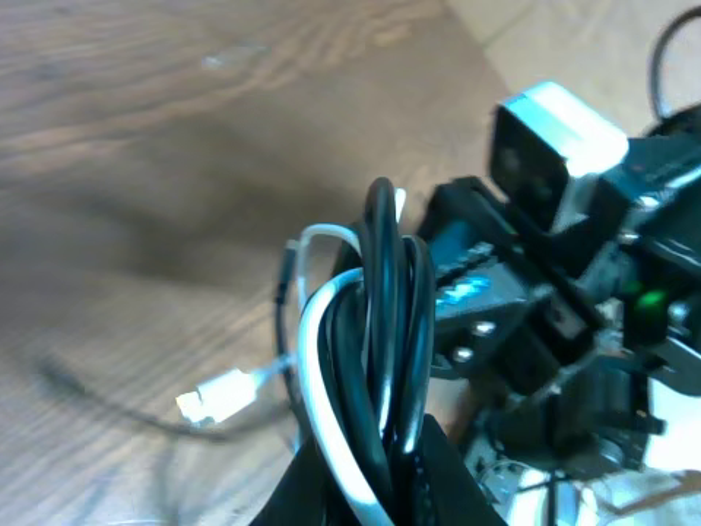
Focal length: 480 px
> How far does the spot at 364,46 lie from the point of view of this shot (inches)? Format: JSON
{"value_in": 24.4}
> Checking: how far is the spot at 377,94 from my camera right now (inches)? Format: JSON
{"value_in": 23.6}
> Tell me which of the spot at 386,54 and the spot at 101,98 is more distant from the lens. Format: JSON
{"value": "spot at 386,54"}
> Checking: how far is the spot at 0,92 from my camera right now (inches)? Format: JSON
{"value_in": 13.3}
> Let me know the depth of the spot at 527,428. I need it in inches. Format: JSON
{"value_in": 16.5}
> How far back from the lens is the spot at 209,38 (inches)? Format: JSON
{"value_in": 18.5}
